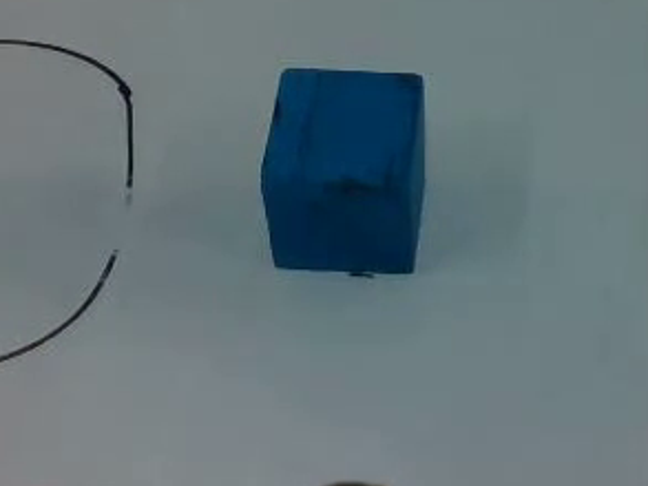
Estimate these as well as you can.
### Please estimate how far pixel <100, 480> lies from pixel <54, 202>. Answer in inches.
4.6 inches

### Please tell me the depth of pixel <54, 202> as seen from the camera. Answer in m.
0.498 meters

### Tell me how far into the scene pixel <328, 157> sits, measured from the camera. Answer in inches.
16.9 inches

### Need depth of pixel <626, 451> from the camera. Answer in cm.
40.9 centimeters

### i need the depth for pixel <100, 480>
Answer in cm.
42.4 centimeters

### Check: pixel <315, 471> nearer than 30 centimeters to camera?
nope

